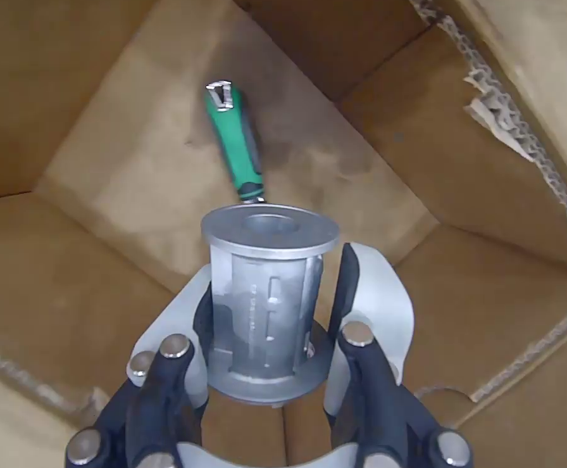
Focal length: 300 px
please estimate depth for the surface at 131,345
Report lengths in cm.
19.6 cm.
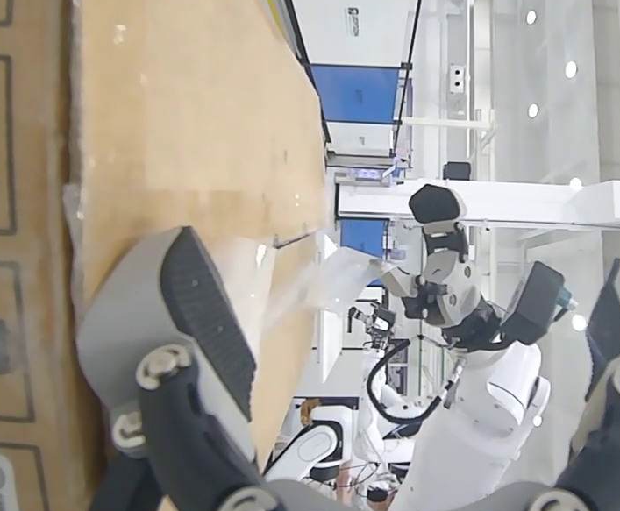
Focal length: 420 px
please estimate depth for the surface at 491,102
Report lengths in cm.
640.5 cm.
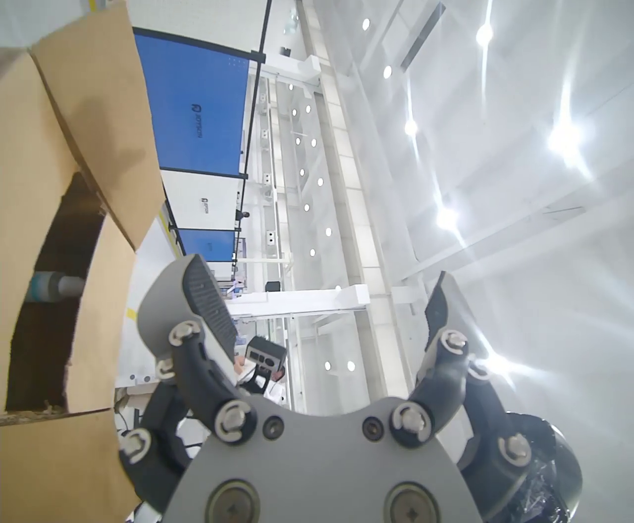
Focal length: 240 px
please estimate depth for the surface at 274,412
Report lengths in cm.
6.2 cm.
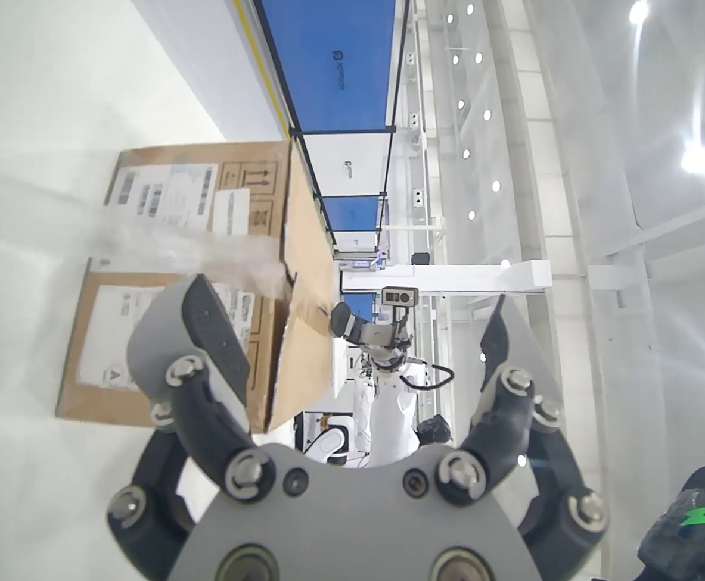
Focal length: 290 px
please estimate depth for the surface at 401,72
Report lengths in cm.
227.3 cm.
